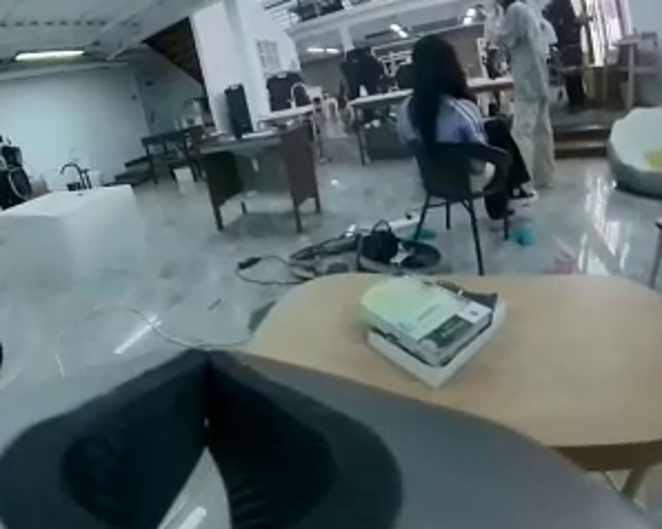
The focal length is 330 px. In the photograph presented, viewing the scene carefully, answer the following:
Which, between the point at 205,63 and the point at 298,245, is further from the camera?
the point at 205,63

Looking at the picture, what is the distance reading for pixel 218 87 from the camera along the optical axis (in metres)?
4.418

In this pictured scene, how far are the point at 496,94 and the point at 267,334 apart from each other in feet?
12.240

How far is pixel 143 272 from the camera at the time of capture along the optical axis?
2198 mm

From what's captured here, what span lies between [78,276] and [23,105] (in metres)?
4.118

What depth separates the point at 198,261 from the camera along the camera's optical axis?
227.7 cm

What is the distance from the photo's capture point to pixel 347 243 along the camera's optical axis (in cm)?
205.4

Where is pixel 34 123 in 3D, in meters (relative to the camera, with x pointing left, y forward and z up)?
(4.654, 3.624, 2.141)

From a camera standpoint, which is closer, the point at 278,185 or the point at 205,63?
the point at 278,185

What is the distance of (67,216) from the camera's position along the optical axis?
1865 millimetres

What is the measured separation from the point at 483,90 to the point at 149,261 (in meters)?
3.604

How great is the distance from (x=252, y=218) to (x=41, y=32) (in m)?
4.027

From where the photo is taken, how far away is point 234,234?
2.672m

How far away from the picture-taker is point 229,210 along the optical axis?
3.247 meters

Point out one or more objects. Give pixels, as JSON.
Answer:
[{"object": "table", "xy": [560, 374]}]

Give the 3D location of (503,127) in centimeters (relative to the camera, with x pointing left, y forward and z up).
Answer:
(-103.8, 189.1, 72.6)

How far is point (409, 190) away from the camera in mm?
3060

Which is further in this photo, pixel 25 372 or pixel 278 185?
pixel 278 185
